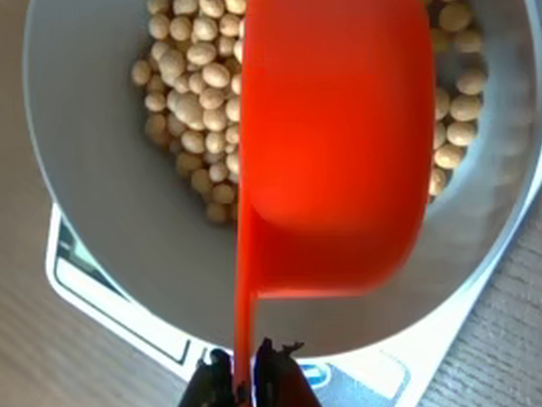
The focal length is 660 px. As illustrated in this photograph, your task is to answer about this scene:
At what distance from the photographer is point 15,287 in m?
0.303

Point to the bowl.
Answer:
(93, 19)

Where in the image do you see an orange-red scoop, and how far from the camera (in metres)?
[335, 119], 0.101 metres

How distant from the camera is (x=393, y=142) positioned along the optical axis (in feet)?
0.339

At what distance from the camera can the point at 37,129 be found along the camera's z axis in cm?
16.2

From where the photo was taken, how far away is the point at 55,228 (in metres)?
0.257

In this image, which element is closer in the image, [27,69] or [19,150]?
[27,69]

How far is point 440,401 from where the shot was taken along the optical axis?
0.230 meters

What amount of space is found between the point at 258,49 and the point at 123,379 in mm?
224

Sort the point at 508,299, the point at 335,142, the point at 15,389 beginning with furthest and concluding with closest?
the point at 15,389 → the point at 508,299 → the point at 335,142

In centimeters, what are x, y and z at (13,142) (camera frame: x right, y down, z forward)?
(-11.4, -2.7, 28.0)

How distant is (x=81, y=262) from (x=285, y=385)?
195 millimetres

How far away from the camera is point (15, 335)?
31.2 centimetres

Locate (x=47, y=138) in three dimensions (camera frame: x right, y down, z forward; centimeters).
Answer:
(-5.8, -1.7, 16.4)

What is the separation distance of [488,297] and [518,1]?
0.117m

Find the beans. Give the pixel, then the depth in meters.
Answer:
[192,39], 0.174 meters

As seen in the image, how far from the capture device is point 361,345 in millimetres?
139

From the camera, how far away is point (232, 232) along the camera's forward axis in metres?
0.189

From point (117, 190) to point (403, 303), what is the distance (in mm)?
83
